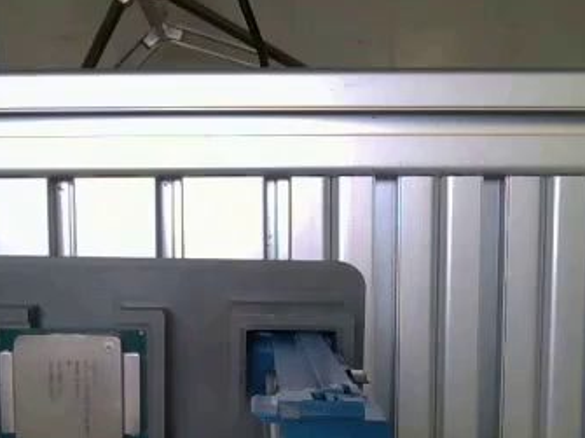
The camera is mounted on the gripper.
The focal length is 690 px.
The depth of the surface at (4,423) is 22.7 centimeters.
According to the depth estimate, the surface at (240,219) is 25.3 centimeters from the camera.
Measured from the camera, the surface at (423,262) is 25.7 centimeters away.
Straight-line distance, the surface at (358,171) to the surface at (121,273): 9.4 centimeters.
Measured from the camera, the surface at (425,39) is 108.7 centimeters away.
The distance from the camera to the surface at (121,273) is 24.3 centimeters.
